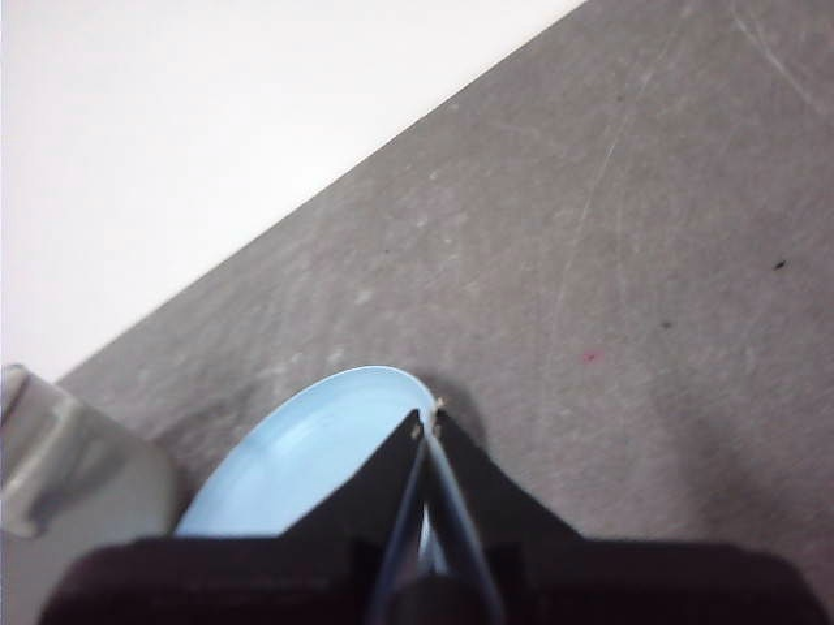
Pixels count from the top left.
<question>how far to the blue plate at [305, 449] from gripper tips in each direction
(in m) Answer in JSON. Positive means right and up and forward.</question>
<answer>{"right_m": -0.078, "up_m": -0.147, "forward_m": 0.204}</answer>
